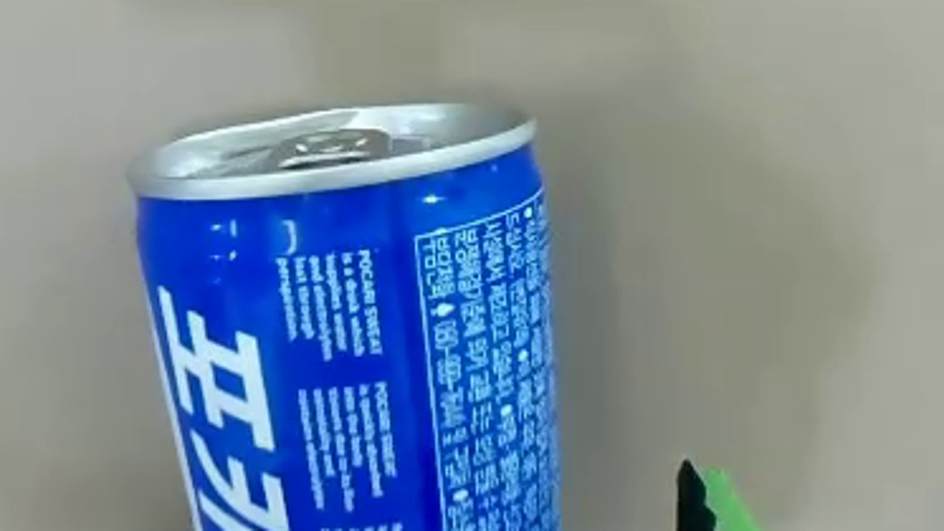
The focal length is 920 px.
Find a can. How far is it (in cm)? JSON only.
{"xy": [360, 489], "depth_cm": 10.0}
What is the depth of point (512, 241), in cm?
10.1
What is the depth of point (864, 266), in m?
0.156
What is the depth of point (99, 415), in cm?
14.9
